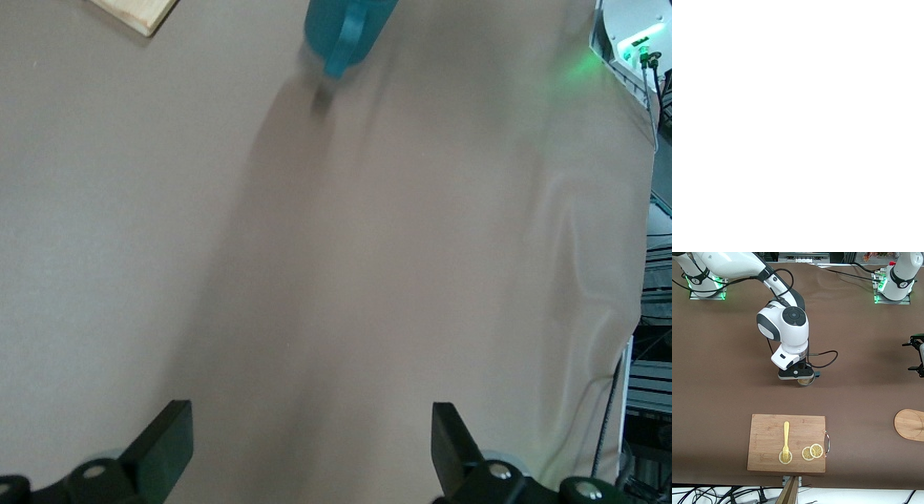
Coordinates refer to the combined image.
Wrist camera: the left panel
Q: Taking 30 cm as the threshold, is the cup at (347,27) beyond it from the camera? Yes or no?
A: Yes.
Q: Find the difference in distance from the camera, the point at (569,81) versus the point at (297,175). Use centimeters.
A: 29.1
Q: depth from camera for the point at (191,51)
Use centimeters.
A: 43.2
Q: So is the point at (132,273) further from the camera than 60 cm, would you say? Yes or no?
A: No.
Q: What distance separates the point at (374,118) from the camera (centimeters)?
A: 53.4
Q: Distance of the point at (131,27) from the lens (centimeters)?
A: 40.4
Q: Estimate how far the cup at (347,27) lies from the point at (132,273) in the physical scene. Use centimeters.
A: 30.7
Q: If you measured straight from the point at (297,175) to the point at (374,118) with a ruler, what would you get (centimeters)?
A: 14.5
